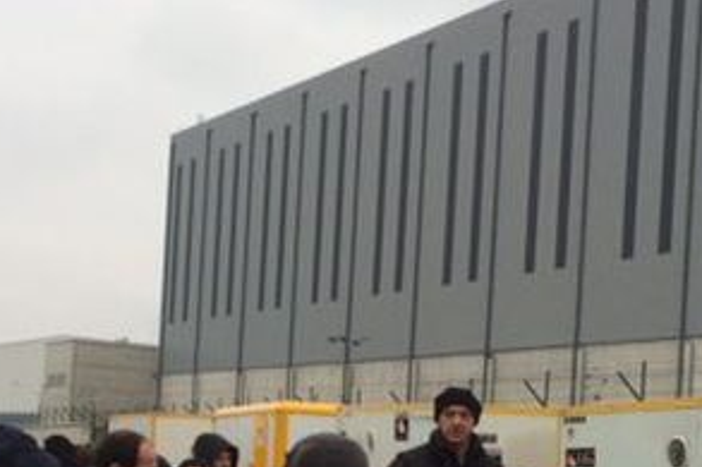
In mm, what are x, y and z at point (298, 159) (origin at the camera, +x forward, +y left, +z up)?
(58957, 2183, 3078)

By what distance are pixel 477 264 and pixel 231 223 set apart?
62.4ft

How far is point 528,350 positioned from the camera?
45.3 metres

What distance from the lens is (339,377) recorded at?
54.9 m

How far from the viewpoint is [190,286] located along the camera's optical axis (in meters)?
68.0

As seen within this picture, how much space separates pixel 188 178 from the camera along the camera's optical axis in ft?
227

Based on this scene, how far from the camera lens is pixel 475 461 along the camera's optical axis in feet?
23.8

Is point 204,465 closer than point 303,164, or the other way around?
point 204,465

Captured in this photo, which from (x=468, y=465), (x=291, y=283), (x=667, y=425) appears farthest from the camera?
(x=291, y=283)

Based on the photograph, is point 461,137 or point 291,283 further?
point 291,283

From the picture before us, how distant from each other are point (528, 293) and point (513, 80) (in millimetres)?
7403

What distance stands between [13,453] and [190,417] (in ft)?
61.2

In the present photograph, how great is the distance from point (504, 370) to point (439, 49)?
40.6ft

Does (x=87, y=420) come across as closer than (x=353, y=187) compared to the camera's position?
No

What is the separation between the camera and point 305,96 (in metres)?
59.5

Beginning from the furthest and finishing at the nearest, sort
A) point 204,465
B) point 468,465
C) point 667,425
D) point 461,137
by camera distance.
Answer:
point 461,137 > point 667,425 > point 204,465 > point 468,465

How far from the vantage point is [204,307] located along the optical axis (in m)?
66.1

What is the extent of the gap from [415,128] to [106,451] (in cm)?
4599

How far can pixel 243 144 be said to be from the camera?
2520 inches

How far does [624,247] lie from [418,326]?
10.9 metres

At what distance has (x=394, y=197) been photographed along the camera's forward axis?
52571 millimetres

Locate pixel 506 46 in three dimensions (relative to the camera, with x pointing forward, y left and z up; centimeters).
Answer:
(4812, -531, 635)

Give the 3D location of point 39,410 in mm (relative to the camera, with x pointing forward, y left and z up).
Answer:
(72713, 16043, -9151)
